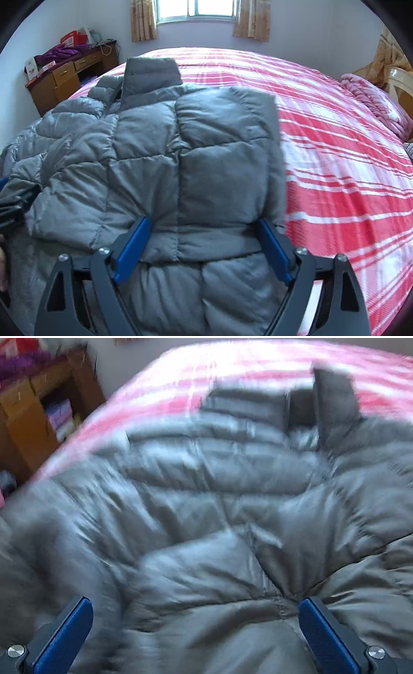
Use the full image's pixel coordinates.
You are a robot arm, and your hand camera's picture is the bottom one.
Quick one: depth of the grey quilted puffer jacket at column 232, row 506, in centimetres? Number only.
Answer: 16.0
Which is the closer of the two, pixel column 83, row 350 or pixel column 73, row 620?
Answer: pixel column 73, row 620
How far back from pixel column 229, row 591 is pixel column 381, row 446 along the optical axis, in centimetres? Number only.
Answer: 8.2
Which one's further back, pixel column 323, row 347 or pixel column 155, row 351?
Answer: pixel column 155, row 351
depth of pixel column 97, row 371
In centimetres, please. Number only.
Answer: 185.4
